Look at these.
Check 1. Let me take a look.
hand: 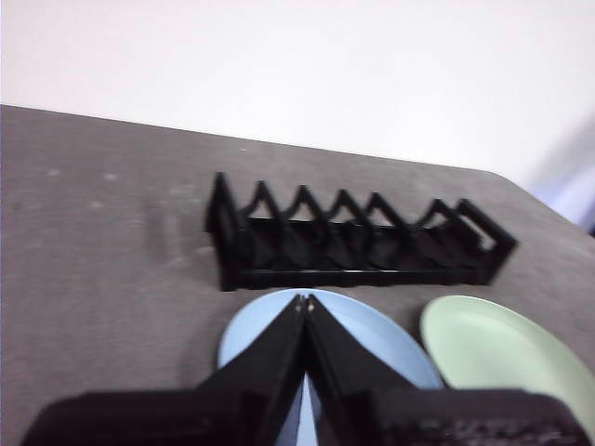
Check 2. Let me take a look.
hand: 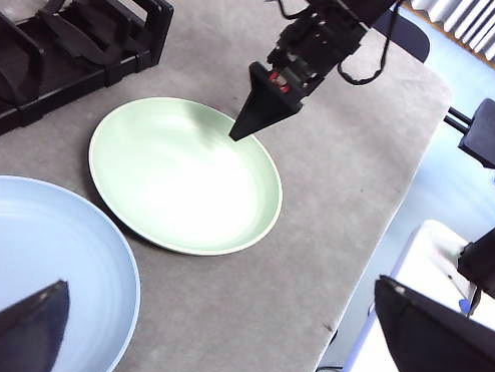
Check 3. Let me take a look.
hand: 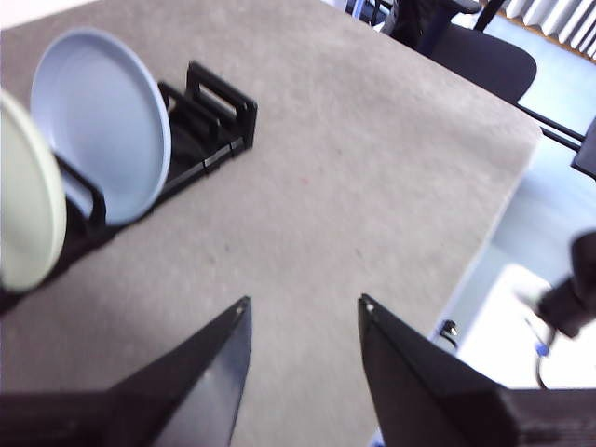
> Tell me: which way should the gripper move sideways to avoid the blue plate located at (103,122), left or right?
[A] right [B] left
[A] right
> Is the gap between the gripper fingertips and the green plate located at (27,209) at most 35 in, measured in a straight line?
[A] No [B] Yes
[B] Yes
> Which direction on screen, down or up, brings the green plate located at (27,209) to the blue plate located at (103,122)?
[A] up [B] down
[A] up
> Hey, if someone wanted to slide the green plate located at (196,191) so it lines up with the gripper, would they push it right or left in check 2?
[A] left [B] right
[B] right
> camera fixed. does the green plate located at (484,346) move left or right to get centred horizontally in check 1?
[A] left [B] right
[A] left
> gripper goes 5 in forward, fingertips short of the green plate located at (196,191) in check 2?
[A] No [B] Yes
[B] Yes
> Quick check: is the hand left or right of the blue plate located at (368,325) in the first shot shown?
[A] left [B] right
[A] left
